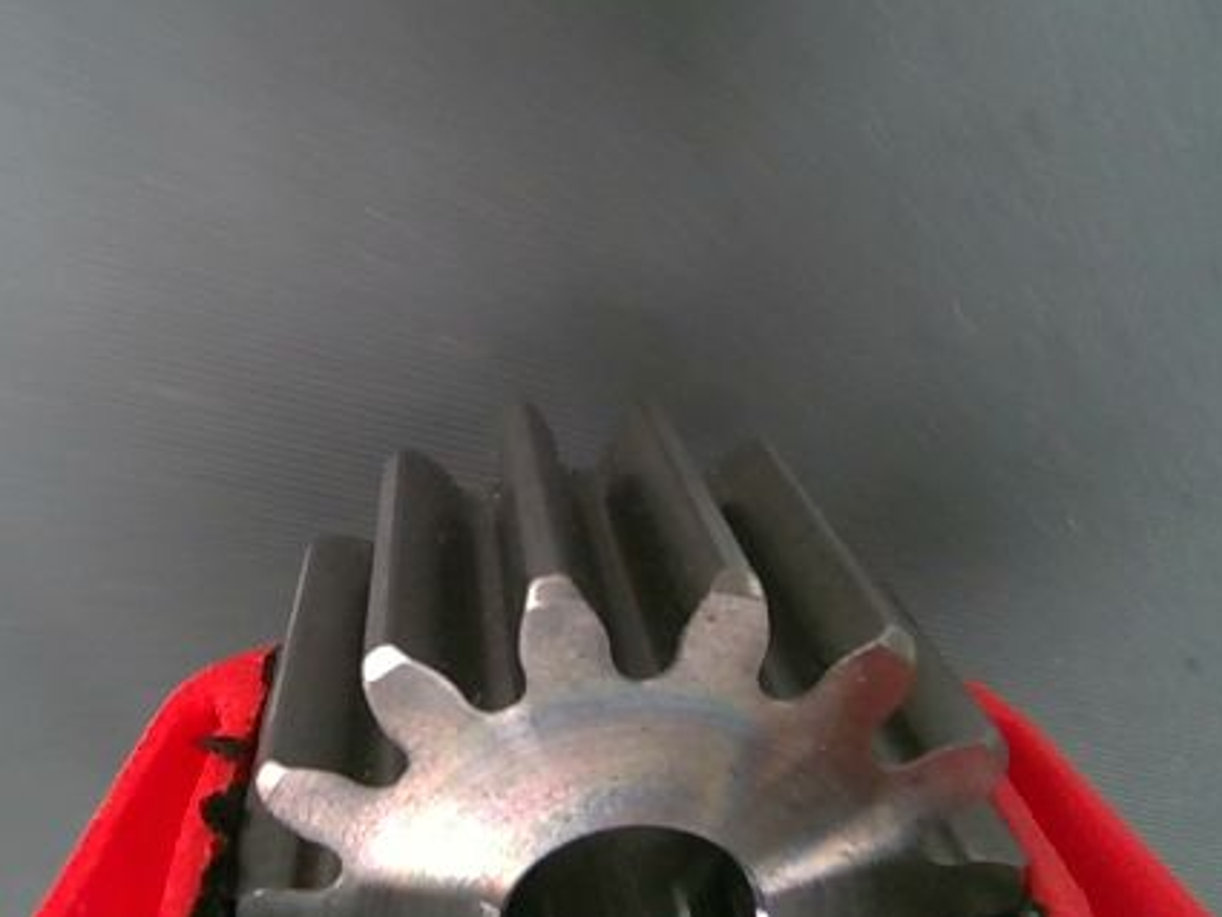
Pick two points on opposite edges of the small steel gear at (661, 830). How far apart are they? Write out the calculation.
Actual span ≈ 3.9 cm
Edge pixels: (294, 830), (944, 830)
Span in the image = 944 − 294 = 650 px
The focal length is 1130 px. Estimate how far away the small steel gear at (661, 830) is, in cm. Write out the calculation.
Depth = focal length × actual span / span in the image = 1130 × 3.9 / 650 = 6.8 cm
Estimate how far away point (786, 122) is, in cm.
12.4
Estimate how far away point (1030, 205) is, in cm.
12.9
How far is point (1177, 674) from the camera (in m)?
0.16
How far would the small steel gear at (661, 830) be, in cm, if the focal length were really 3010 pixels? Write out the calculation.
Depth = focal length × actual span / span in the image = 3010 × 3.9 / 650 = 18.1 cm
